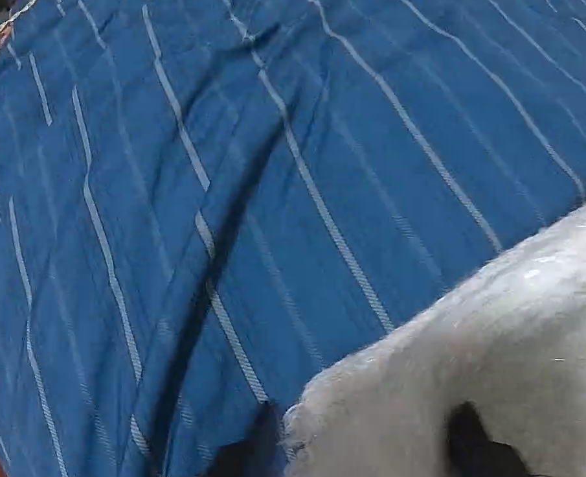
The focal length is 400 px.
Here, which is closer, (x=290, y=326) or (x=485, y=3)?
(x=290, y=326)

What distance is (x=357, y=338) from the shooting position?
16.3cm

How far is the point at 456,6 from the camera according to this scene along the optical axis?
9.32 inches

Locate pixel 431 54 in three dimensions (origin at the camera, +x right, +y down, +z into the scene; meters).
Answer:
(0.080, -0.117, 0.218)

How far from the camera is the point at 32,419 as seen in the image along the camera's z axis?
173 mm

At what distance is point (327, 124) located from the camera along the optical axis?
0.675 ft

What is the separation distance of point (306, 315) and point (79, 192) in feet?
0.516

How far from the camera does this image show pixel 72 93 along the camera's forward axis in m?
0.255

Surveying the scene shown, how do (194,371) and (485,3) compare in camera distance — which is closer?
(194,371)

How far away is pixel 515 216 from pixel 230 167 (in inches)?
5.70

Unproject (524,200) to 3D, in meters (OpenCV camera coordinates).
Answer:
(0.115, -0.023, 0.176)

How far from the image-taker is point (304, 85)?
0.713ft

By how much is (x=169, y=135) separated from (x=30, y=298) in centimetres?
12.6

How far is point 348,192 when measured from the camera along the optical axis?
0.623ft

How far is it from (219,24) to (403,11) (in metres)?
0.126

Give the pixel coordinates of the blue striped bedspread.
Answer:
(242,137)

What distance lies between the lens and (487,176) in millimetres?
183
